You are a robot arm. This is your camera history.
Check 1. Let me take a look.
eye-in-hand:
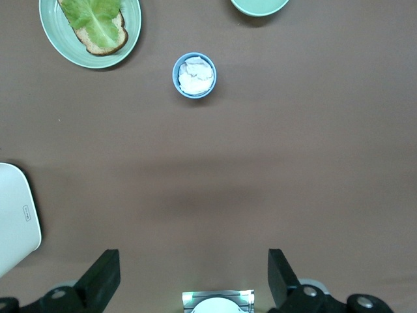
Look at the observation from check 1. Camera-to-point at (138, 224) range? 25 inches
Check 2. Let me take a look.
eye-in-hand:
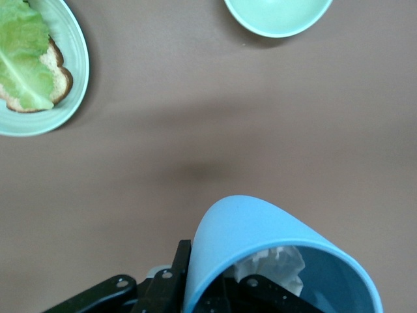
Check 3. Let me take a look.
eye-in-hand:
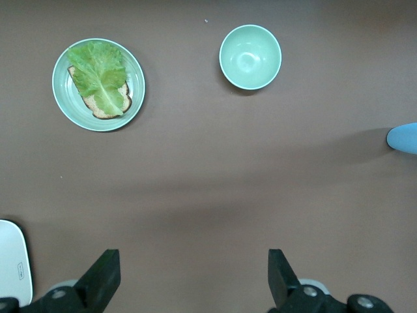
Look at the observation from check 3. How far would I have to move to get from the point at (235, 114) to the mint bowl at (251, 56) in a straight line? 5 inches
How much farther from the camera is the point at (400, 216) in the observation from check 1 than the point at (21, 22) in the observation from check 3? 3 inches
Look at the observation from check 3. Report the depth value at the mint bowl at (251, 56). 23 inches
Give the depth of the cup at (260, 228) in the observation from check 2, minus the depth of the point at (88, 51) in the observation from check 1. -16 inches
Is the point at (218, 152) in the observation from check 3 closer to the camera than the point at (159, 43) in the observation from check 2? no
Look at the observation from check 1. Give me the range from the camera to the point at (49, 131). 23 inches
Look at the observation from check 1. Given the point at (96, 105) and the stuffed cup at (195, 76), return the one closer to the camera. the stuffed cup at (195, 76)
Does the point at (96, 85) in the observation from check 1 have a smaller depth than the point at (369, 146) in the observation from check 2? no
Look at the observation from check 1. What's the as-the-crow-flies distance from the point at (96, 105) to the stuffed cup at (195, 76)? 10 inches
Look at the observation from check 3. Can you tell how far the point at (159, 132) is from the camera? 23 inches
